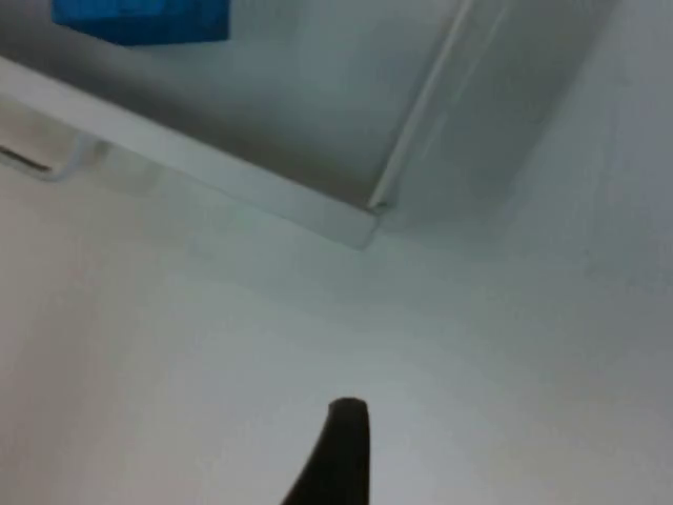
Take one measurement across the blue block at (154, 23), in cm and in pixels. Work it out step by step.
Actual size: about 6.8 cm
Endpoints: (56, 23), (229, 23)
Size in pixels = 229 - 56 = 173 px
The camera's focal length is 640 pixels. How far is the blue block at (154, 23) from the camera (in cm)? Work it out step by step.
Distance = focal length * actual size / size in pixels = 640 * 6.8 / 173 = 25.2 cm
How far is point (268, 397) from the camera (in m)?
0.279
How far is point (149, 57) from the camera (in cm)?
28.4
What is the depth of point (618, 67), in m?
0.262
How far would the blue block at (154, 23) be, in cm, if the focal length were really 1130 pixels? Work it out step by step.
Distance = focal length * actual size / size in pixels = 1130 * 6.8 / 173 = 44.4 cm
